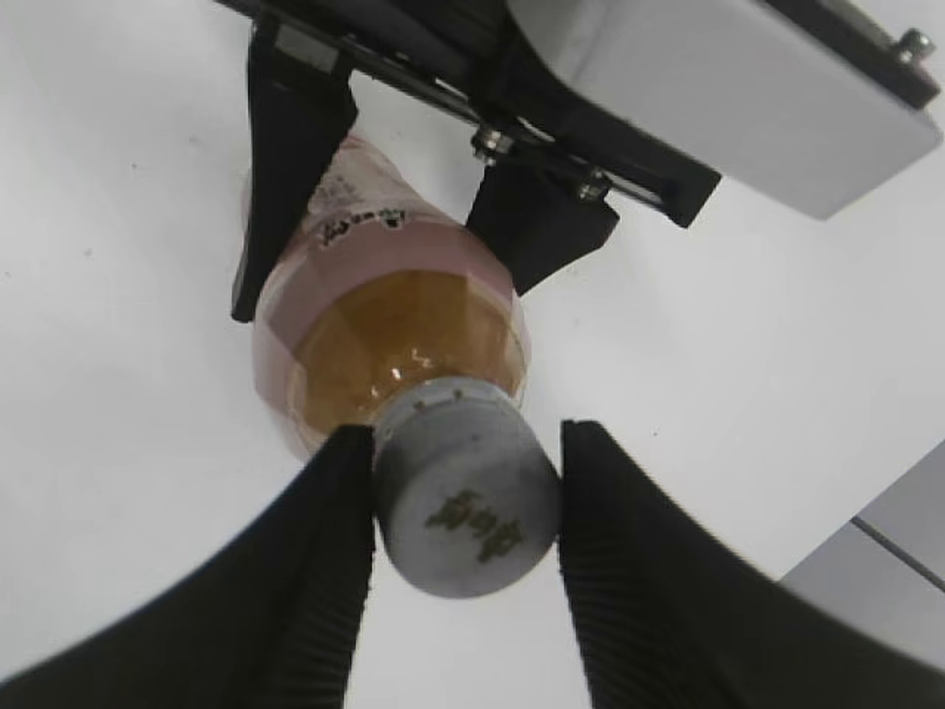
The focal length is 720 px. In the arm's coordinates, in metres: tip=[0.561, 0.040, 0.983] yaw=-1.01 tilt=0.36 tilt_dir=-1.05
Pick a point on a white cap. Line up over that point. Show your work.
White cap: pixel (468, 510)
Where the gripper would land: (469, 479)
Gap right in the picture ≈ -0.005 m
Gap up in the picture ≈ 0.005 m (measured in the arm's xy plane; from this camera angle, the point appears below the landing spot)
Picture right, in the arm's axes = (cos(yaw), sin(yaw)) = (cos(-1.01), sin(-1.01)) = (0.532, -0.847)
Picture up, in the arm's axes = (-sin(yaw), cos(yaw)) = (0.847, 0.532)
Move = gap right × picture right + gap up × picture up = -0.005 × (0.532, -0.847) + 0.005 × (0.847, 0.532) = (0.002, 0.007) m
Target = tip + move = (0.561, 0.040) + (0.002, 0.007) = (0.563, 0.047) m
Distance to move = √(0.002² + 0.007²) = 0.007 m
Lined up before moving (within 0.02 m)? 0.007 < 0.02, so yes
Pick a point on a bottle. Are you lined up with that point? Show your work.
Bottle: pixel (400, 316)
Where the gripper would land: (469, 479)
Gap right in the picture ≈ -0.003 m
Gap up in the picture ≈ 0.021 m
Picture right, in the arm's axes = (cos(yaw), sin(yaw)) = (cos(-1.01), sin(-1.01)) = (0.532, -0.847)
Picture up, in the arm's axes = (-sin(yaw), cos(yaw)) = (0.847, 0.532)
Move = gap right × picture right + gap up × picture up = -0.003 × (0.532, -0.847) + 0.021 × (0.847, 0.532) = (0.016, 0.014) m
Target = tip + move = (0.561, 0.040) + (0.016, 0.014) = (0.577, 0.054) m
Distance to move = √(0.016² + 0.014²) = 0.021 m
Lined up (within 0.02 m)? 0.021 ≥ 0.02, so no
